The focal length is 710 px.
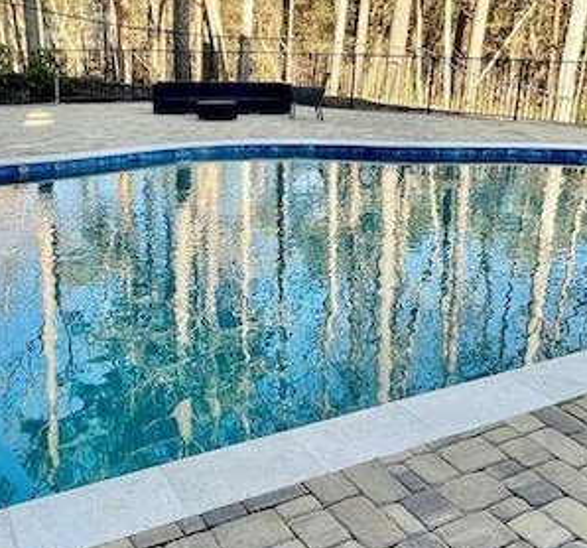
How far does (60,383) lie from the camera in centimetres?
375

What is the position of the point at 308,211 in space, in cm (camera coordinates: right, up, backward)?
(12, 63, -719)

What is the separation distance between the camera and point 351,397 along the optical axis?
3767mm

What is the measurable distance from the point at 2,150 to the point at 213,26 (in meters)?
8.13

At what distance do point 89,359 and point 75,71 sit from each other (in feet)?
41.4

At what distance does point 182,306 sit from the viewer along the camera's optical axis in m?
4.79

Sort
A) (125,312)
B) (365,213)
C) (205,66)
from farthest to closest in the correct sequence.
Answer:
(205,66) > (365,213) > (125,312)

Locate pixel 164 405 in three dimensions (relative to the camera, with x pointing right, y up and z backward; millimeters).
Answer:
(-681, -679, -3623)

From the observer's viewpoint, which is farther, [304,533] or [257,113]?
[257,113]

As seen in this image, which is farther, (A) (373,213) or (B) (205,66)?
(B) (205,66)

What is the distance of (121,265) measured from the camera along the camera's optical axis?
5487 mm

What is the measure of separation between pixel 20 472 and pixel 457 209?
17.9 feet

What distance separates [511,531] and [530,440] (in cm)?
59

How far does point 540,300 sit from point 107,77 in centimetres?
1277

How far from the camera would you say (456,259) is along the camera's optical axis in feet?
19.5

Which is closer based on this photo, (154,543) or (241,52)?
(154,543)

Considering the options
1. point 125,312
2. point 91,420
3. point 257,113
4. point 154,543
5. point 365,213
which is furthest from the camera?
point 257,113

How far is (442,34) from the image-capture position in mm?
18904

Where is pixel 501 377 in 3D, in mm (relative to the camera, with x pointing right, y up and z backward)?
(905, -460, -3283)

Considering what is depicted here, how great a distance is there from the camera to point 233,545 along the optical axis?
6.94ft

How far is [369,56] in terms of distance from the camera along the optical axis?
1431 centimetres

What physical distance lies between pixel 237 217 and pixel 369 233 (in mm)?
1300

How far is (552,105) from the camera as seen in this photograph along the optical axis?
43.7 ft
